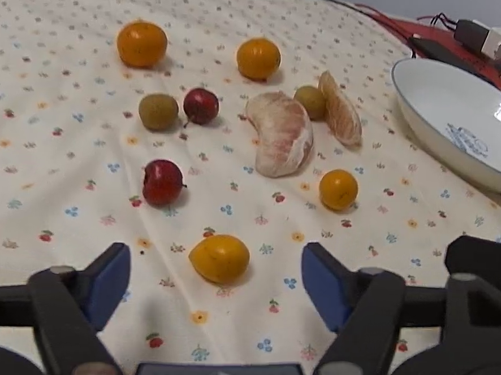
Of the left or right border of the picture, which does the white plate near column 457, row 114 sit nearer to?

right

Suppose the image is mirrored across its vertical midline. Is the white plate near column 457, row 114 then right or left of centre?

left

